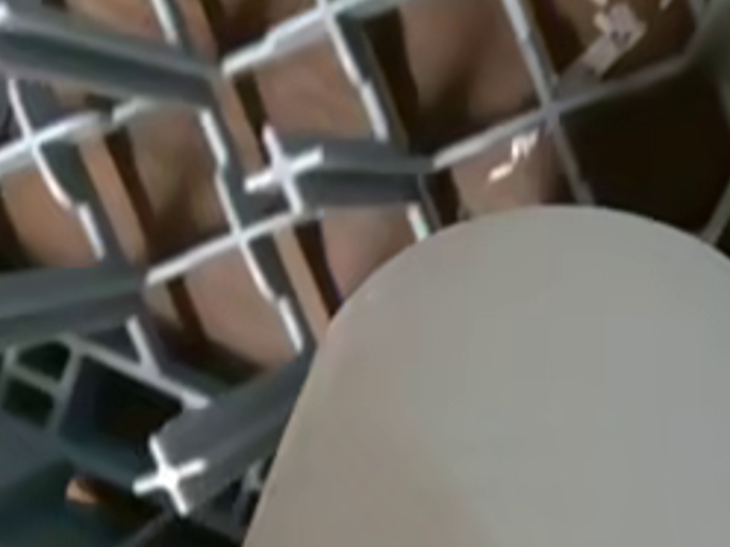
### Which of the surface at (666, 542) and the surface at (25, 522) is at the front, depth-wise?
the surface at (666, 542)

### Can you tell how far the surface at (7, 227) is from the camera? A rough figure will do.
approx. 264 millimetres

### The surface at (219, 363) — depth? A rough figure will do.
approx. 254 millimetres

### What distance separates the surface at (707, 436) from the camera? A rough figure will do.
approx. 84 millimetres

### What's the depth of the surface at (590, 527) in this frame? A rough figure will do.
approx. 73 millimetres

